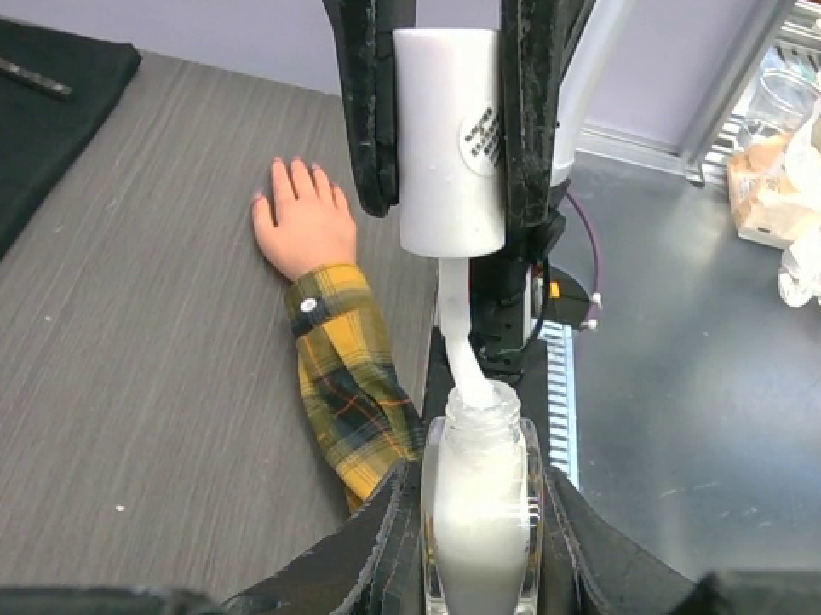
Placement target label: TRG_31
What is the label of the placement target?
TRG_31

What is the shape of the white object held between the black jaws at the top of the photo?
Cylindrical

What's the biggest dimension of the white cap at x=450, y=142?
3 centimeters.

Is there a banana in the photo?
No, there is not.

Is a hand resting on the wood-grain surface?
Yes, a hand is resting on the wood-grain surface.

